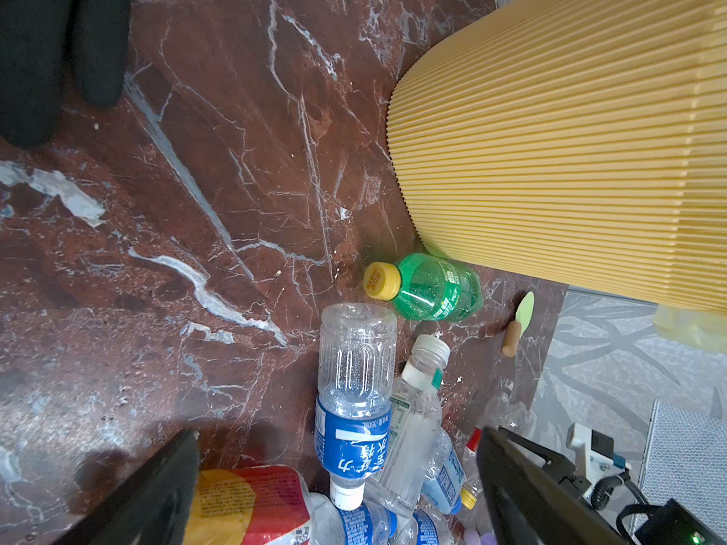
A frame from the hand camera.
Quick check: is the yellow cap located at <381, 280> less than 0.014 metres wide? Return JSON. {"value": false}
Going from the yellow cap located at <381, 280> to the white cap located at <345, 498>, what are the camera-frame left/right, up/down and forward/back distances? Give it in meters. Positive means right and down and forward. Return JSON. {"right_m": -0.031, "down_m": 0.172, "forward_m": 0.001}
